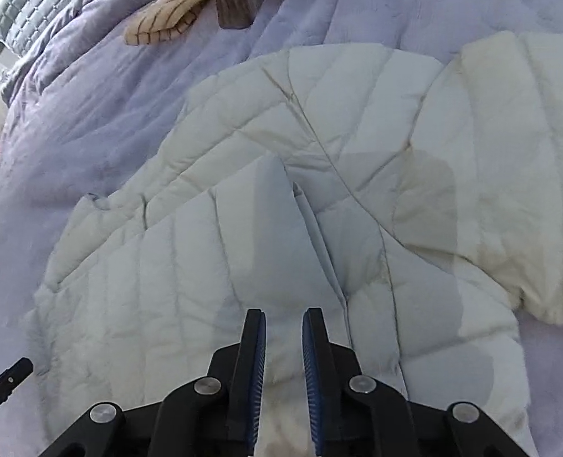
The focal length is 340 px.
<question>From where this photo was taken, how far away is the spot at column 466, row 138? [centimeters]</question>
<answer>around 14.2 centimeters</answer>
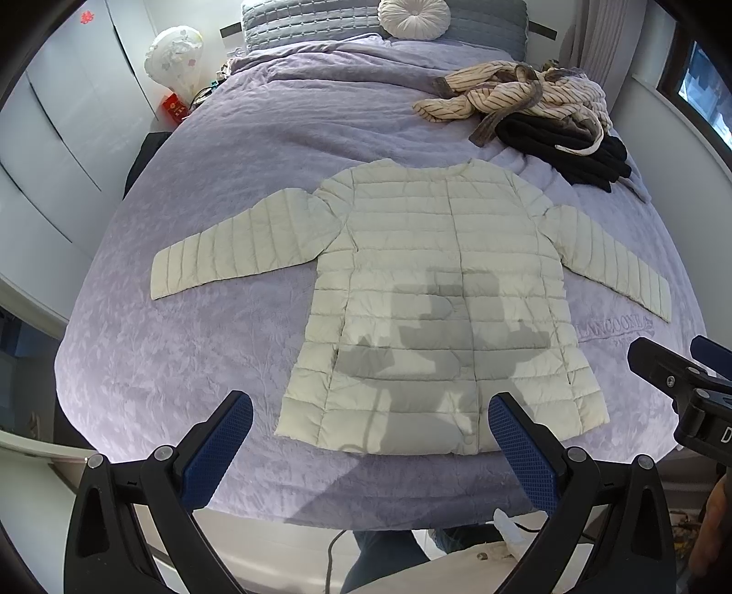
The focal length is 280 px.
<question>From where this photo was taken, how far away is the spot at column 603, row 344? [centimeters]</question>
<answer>around 36.3 centimeters</answer>
